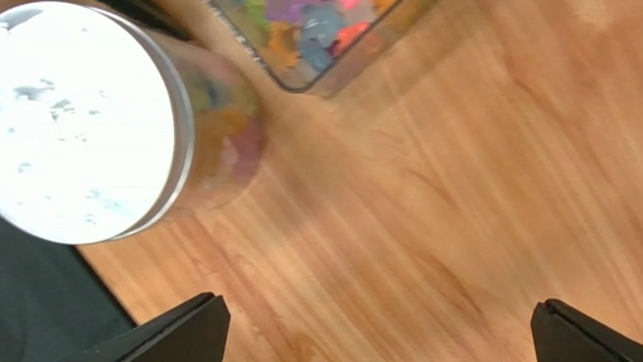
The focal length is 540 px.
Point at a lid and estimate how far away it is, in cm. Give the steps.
Position in the image: (64, 97)
Edges: (62, 242), (75, 6)
Span in pixels = √((75 - 62)² + (242 - 6)²) = 236 px
True span ≈ 8.3 cm
Depth = focal length · true span / span in pixels = 540 · 8.3 / 236 = 19.0 cm
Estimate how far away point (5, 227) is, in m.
0.309
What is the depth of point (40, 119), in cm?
18.9
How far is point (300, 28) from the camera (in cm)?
25.7
